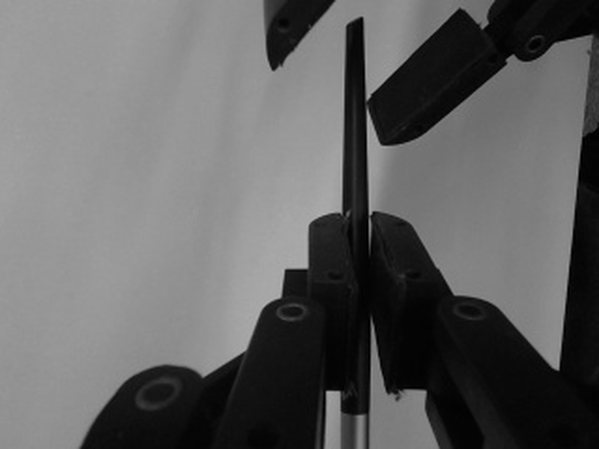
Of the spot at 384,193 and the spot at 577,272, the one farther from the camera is the spot at 577,272.
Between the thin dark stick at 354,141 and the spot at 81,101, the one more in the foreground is the thin dark stick at 354,141.
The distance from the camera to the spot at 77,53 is 9 inches.
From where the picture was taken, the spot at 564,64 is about 9 inches away.
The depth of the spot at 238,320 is 8 inches.
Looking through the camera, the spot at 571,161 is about 8 inches away.
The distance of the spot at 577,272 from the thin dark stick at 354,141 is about 12 inches.
